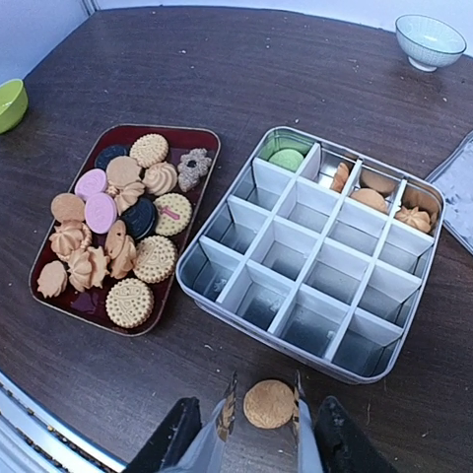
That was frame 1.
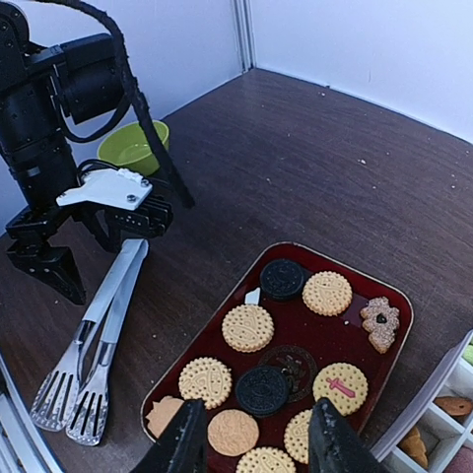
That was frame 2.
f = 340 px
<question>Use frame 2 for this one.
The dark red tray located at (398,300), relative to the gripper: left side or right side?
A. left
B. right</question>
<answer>B</answer>
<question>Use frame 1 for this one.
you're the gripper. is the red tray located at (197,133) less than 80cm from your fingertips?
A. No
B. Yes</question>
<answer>B</answer>
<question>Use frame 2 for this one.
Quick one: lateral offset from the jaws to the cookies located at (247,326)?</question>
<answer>left: 0.6cm</answer>
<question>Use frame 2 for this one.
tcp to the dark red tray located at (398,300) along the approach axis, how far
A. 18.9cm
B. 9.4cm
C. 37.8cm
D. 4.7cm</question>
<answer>A</answer>
